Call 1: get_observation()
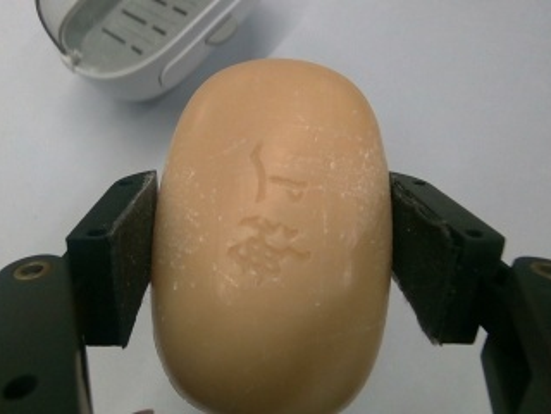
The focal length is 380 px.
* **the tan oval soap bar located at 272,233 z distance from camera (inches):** 2.9
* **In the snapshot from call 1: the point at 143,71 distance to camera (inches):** 7.5
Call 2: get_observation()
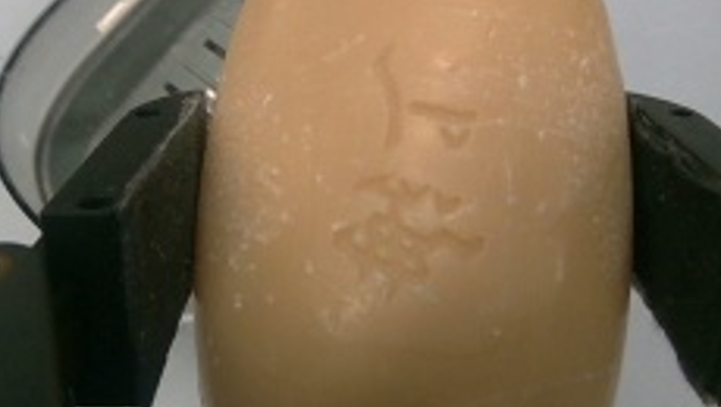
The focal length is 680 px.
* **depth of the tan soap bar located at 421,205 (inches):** 2.9
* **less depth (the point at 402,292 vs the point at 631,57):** point at 402,292
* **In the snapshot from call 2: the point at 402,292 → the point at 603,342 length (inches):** 1.1
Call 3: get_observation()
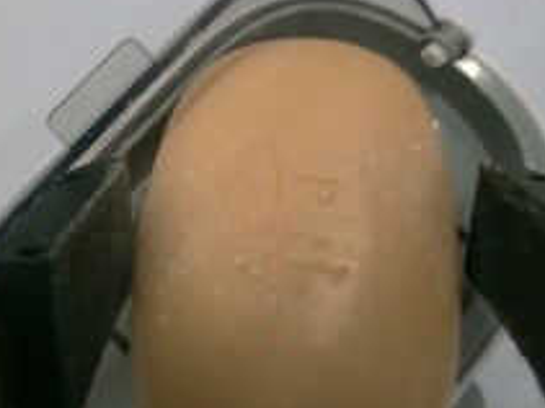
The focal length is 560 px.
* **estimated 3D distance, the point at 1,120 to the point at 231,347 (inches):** 4.7
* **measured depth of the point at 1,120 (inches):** 6.4
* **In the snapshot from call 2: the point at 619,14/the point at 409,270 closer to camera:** point at 409,270
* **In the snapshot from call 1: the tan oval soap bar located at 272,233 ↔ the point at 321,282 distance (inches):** 0.5
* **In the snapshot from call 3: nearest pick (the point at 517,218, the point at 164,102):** point at 517,218
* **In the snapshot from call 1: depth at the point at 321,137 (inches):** 3.3
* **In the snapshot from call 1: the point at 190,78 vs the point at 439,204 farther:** point at 190,78
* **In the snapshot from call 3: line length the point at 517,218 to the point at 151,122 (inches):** 2.8
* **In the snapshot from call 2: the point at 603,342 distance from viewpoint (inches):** 3.2
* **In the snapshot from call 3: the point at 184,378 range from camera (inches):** 3.2
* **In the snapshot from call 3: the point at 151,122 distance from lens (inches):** 4.4
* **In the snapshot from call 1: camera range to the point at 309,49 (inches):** 9.4
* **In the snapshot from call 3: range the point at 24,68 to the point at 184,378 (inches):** 4.8
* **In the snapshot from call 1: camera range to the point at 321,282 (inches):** 2.9
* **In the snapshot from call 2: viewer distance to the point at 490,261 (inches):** 2.9
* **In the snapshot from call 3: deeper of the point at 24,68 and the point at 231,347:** point at 24,68
